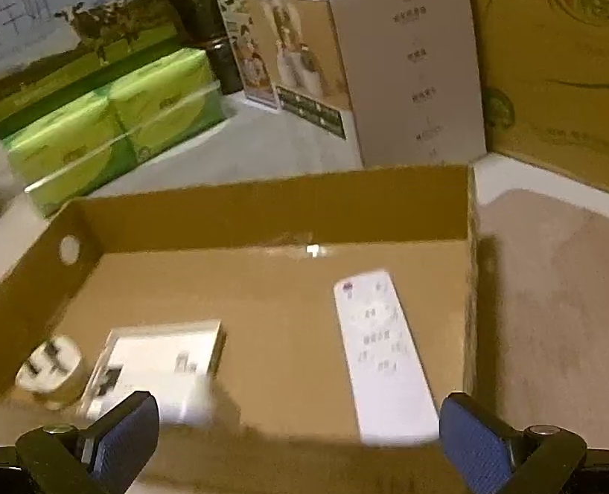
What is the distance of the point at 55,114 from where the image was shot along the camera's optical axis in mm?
595

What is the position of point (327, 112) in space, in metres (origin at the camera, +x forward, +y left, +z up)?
(0.425, -0.018, 0.105)

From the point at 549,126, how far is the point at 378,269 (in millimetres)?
189

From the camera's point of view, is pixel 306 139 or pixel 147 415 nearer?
pixel 147 415

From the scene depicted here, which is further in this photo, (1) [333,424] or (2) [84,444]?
(1) [333,424]

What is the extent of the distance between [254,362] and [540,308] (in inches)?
7.26

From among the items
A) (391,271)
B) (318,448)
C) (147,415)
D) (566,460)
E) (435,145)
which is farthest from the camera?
(435,145)

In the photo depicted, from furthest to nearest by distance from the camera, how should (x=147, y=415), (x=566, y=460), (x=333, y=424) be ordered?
(x=333, y=424)
(x=147, y=415)
(x=566, y=460)

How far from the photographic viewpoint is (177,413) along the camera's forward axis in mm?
245

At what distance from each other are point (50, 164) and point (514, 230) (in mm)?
479

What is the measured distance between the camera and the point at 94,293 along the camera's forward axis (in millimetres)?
448

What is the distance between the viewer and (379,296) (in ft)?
1.146

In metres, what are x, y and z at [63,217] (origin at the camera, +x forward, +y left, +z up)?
(0.447, 0.207, 0.026)

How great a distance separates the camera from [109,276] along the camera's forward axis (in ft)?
1.520

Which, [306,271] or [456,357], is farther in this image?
[306,271]

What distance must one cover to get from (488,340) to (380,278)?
0.276 feet

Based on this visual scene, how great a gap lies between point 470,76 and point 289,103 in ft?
0.519

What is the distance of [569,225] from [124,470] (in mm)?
368

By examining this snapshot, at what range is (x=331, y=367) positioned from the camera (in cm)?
32.9

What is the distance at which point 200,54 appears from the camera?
63.8cm

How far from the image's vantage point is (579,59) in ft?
1.168

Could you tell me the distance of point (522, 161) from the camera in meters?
0.465

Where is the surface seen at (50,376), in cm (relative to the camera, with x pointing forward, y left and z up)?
(34.6, 17.4, -8.7)
